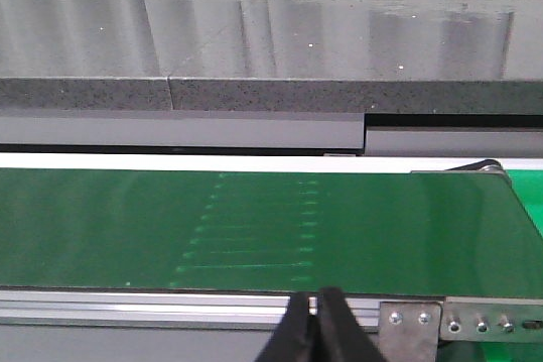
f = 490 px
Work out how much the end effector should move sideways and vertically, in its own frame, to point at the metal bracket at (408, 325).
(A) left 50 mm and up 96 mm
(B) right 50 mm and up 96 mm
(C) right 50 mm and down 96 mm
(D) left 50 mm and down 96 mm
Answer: C
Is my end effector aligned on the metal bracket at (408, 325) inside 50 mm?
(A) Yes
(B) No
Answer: B
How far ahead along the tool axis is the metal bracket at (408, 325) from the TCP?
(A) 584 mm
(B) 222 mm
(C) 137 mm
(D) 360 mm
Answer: C
